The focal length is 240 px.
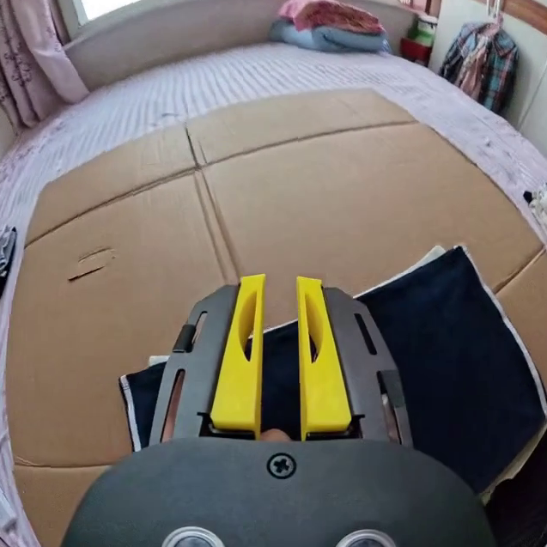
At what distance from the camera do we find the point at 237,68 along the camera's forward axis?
1226 millimetres

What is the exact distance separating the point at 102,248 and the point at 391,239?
70.9 centimetres

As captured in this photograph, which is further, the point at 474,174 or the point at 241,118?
the point at 241,118

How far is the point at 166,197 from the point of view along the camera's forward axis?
24.00 inches

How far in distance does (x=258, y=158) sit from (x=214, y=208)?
8.74 inches

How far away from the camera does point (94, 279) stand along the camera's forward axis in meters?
0.489

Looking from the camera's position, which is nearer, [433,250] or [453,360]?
[453,360]

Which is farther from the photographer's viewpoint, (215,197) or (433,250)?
(215,197)

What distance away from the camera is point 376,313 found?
0.395 m

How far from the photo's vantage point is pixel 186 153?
70.8 cm

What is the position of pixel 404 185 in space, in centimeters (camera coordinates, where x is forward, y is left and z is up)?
(59.0, -36.2, 24.7)

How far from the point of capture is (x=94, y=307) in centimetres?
45.2

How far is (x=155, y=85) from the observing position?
1.215 metres

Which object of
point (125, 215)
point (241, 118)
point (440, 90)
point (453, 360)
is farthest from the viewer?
point (440, 90)

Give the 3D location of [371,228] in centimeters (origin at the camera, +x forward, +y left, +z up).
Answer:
(51.9, -22.3, 10.2)

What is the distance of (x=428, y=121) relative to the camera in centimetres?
80.0

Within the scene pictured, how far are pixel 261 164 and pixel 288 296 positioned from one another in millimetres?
410

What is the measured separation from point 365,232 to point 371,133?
467 mm

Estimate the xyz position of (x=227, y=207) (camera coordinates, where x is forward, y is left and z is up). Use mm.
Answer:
(572, 111, 162)

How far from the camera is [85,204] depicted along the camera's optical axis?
0.630m

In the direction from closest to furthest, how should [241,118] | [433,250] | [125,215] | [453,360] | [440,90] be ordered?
[453,360] < [433,250] < [125,215] < [241,118] < [440,90]

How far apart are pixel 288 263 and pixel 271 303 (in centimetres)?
9.3

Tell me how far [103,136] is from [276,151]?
935mm
